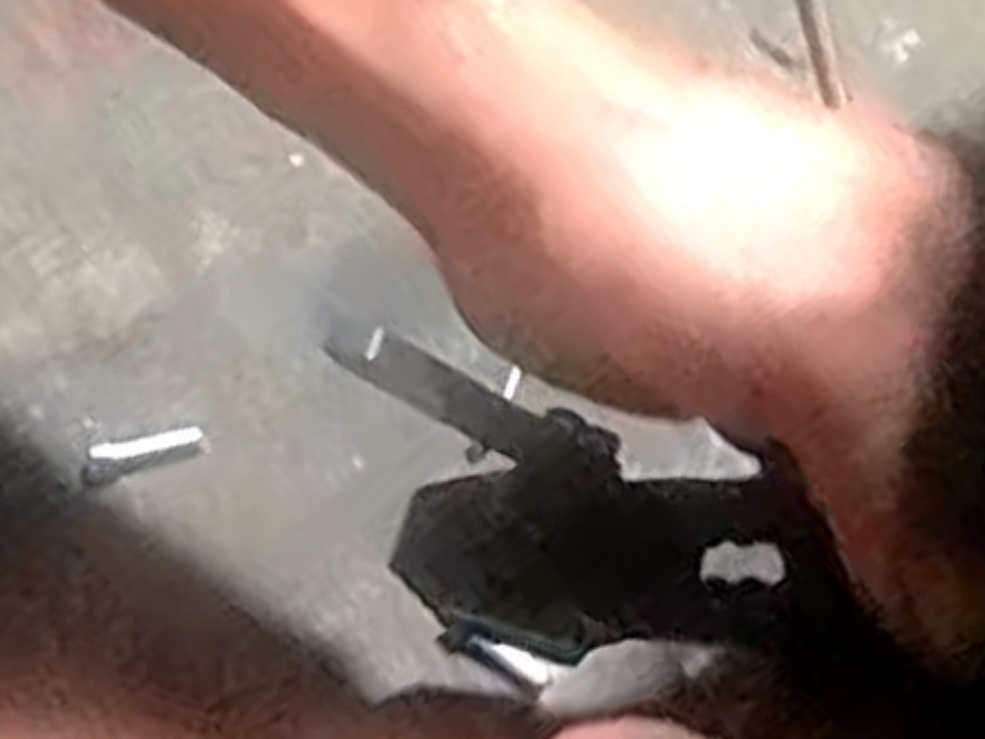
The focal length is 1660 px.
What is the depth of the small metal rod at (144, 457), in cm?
41.4
